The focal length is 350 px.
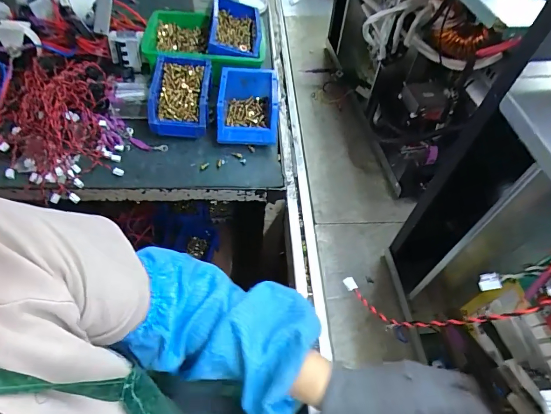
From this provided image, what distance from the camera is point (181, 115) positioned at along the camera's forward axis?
0.633m

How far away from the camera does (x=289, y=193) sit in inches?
24.81

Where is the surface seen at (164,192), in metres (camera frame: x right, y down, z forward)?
(-0.189, -0.025, 0.597)

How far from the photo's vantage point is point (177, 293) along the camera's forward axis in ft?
1.076

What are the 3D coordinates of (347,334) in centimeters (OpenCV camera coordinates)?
(10.3, 18.2, 50.1)

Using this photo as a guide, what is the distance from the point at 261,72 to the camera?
697 mm

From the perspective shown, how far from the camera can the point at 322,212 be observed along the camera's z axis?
24.34 inches

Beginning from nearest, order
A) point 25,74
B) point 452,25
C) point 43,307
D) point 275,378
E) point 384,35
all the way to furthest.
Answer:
point 43,307 → point 275,378 → point 452,25 → point 384,35 → point 25,74

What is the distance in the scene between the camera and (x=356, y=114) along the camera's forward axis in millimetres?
787

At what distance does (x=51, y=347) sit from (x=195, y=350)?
0.162 metres

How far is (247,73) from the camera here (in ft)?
2.276

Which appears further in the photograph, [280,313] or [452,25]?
[452,25]

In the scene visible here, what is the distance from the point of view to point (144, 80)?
0.731 meters

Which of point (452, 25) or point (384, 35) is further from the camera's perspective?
point (384, 35)

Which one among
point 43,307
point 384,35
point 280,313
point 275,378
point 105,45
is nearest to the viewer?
point 43,307

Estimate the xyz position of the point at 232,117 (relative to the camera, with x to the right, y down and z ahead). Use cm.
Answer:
(-8.5, -17.5, 69.0)

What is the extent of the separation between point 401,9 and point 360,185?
0.295 m

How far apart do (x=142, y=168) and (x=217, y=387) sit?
0.378 meters

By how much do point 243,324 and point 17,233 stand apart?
0.643ft

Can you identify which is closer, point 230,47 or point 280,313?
point 280,313

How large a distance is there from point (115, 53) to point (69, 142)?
9.91 inches

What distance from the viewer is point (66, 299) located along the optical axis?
21.9cm

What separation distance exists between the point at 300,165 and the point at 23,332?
551 millimetres
